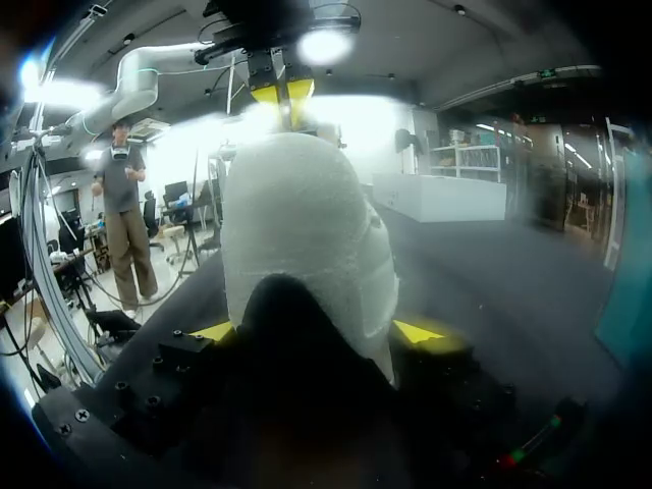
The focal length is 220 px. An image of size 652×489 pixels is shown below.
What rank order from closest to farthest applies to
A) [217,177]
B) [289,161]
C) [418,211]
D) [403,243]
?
[289,161]
[403,243]
[418,211]
[217,177]

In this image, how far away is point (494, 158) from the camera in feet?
7.560

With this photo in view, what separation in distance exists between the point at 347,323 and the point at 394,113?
5.337m

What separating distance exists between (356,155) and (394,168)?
0.965 m

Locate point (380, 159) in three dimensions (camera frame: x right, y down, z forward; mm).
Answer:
(1366, -1970, 4410)

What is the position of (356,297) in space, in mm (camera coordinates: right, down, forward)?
(13, 18, 75)

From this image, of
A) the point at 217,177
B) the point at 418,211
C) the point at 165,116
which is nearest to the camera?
the point at 418,211

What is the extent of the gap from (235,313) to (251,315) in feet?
0.036

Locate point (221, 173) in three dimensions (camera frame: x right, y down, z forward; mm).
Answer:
(-966, -727, 1885)

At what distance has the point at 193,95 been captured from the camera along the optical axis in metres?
3.096

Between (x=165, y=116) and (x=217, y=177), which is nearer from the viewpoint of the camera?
(x=217, y=177)

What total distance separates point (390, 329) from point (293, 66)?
0.198m

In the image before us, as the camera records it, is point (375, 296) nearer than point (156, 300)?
Yes

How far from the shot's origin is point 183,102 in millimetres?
3234

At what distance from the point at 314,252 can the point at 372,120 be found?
5042 millimetres

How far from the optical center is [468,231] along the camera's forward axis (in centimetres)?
33.5

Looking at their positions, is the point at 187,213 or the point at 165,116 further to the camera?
the point at 165,116

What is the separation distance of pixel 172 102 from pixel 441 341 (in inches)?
212.81

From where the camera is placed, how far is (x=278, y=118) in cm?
14.3

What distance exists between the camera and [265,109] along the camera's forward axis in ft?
0.453

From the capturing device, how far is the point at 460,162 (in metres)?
3.253

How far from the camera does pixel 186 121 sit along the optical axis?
11.329 feet

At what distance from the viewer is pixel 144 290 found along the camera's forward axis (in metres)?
1.515
